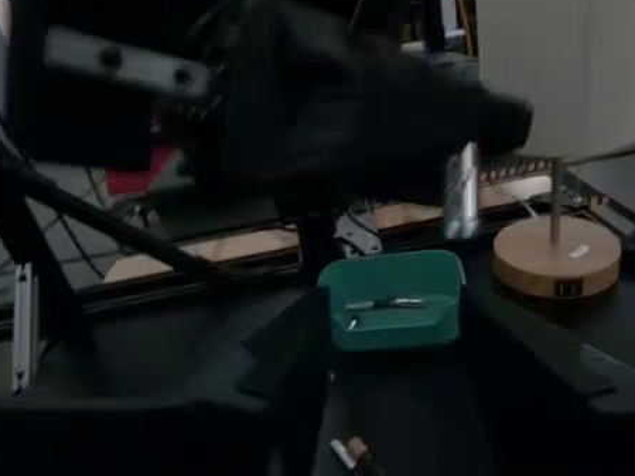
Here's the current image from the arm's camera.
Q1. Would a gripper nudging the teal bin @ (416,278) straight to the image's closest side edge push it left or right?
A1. right

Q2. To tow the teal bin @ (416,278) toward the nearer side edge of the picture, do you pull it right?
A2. yes

